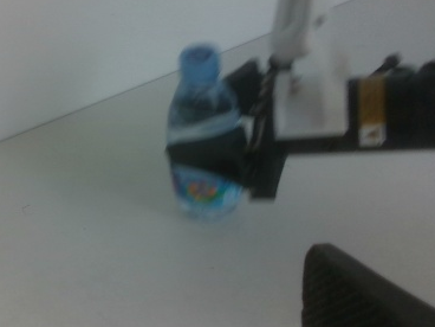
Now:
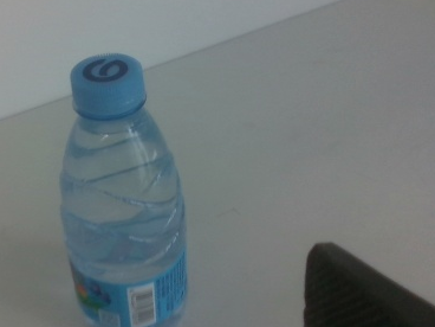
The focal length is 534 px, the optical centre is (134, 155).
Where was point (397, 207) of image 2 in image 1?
[406, 165]
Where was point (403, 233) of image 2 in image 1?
[408, 184]
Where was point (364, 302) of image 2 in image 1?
on the gripper
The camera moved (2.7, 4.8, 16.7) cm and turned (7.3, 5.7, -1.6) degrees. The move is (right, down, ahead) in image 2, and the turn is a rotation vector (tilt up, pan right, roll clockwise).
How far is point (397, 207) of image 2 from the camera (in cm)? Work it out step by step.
Match in image 1: (406, 165)
Lens distortion: small
With the camera's turn undone = (406, 165) rotated by (-7.3, -5.7, 1.6) degrees = (343, 238)
Shift in x = 343 - 397 = -54 px
Pixels from centre = 343 - 134 = 209 px
Depth = (focal length * move right - pixels from centre * move ahead) / shift = (534 * 2.7 - 209 * 16.7) / (-54) = (1441.8 - 3490.3) / (-54) = -2048.5 / (-54) = 37.9 cm
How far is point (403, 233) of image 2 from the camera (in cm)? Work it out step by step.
Match in image 1: (408, 184)
Lens distortion: small
With the camera's turn undone = (408, 184) rotated by (-7.3, -5.7, 1.6) degrees = (346, 257)
Shift in x = 346 - 403 = -57 px
Pixels from centre = 346 - 134 = 212 px
Depth = (focal length * move right - pixels from centre * move ahead) / shift = (534 * 2.7 - 212 * 16.7) / (-57) = (1441.8 - 3540.4) / (-57) = -2098.6 / (-57) = 36.8 cm
